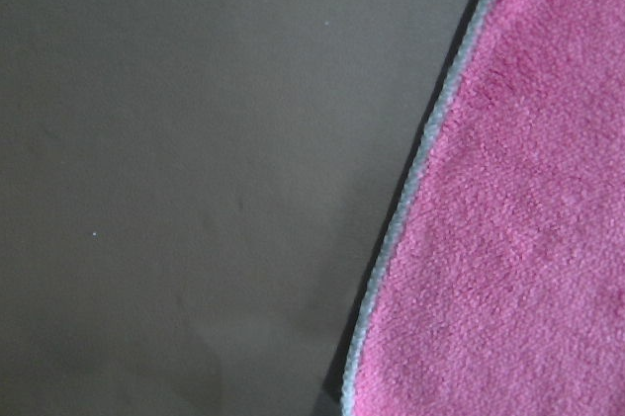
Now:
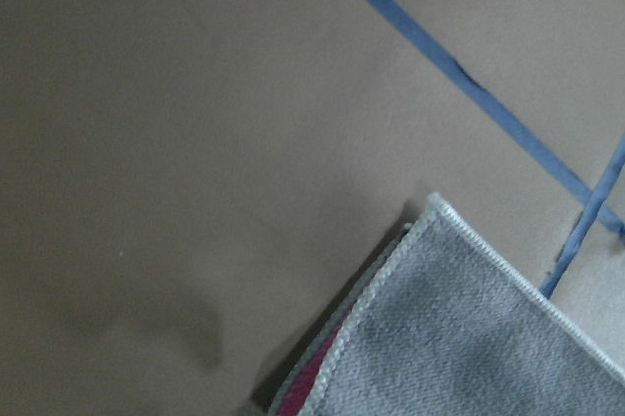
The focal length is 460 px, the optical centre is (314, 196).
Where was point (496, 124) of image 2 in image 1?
out of view
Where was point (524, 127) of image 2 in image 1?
out of view
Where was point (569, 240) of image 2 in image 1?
out of view
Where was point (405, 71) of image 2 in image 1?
out of view
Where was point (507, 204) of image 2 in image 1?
out of view
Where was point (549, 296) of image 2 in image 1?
out of view
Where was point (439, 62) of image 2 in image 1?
out of view
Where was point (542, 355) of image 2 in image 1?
out of view
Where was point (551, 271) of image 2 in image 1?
out of view
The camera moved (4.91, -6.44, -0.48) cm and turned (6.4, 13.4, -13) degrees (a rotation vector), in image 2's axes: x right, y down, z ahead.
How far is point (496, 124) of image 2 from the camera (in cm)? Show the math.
Match in image 1: out of view, so can't triangulate
Depth by eye ≈ 23.0 cm
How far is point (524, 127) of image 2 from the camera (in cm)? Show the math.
Match in image 1: out of view, so can't triangulate
Depth by eye ≈ 23.5 cm
